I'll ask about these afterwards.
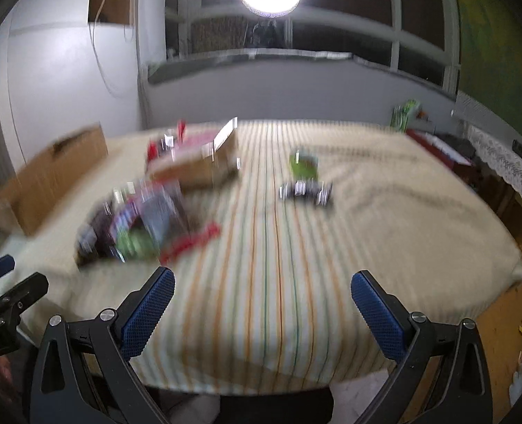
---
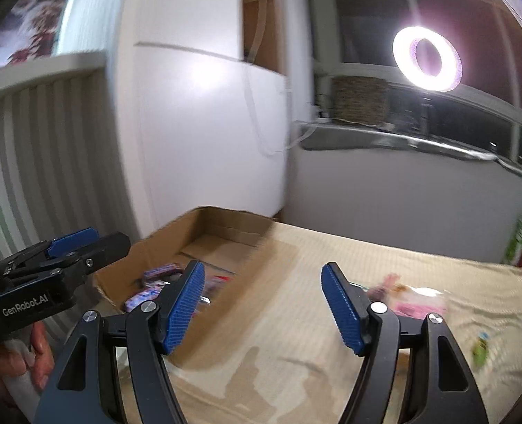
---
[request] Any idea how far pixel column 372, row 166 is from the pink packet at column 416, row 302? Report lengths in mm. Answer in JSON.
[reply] {"estimate_mm": 602}
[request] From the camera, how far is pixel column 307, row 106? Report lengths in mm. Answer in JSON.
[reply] {"estimate_mm": 905}
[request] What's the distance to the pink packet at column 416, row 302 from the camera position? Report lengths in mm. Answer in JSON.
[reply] {"estimate_mm": 185}
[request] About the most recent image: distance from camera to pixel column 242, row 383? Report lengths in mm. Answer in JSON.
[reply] {"estimate_mm": 160}
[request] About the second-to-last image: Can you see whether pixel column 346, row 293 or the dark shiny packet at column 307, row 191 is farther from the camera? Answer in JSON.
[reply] {"estimate": "dark shiny packet at column 307, row 191"}
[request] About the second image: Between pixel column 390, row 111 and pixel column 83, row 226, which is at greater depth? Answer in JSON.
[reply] {"estimate": "pixel column 390, row 111"}
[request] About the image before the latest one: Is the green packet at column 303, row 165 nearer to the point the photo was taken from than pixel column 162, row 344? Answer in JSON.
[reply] {"estimate": false}
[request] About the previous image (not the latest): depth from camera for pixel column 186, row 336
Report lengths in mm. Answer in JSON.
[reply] {"estimate_mm": 105}
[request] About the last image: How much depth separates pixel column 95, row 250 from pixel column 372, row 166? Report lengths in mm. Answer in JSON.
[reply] {"estimate_mm": 562}
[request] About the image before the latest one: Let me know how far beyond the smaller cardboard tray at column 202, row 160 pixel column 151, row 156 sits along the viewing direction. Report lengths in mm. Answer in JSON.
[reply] {"estimate_mm": 45}
